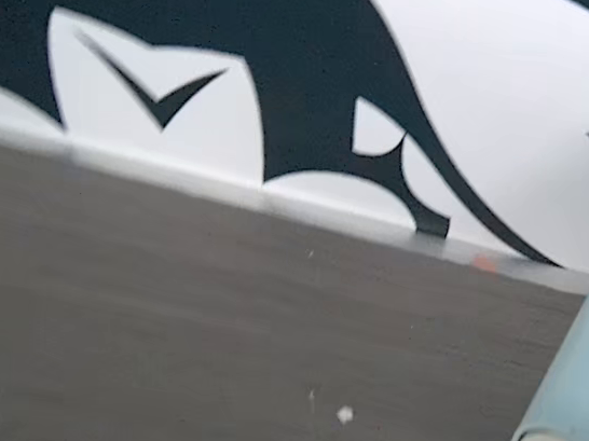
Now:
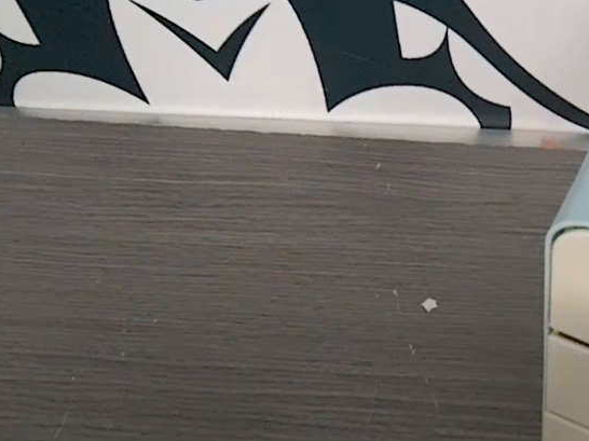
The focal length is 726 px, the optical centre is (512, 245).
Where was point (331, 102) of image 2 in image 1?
[269, 175]
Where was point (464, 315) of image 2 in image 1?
[380, 432]
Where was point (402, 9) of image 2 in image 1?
[364, 106]
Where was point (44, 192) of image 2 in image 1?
out of view
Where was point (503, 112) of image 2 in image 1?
[441, 222]
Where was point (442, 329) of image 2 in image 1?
out of view
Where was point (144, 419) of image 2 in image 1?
out of view
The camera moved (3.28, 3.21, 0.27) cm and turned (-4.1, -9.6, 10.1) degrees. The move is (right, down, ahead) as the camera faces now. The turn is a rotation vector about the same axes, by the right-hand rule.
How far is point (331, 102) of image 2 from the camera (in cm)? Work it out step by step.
Same point in image 1: (269, 175)
Lens distortion: small, but non-square pixels can throw off triangulation
Estimated depth ≈ 45.5 cm
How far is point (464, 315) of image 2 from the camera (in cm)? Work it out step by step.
Same point in image 1: (380, 432)
Lens distortion: small, but non-square pixels can throw off triangulation
Estimated depth ≈ 36.2 cm
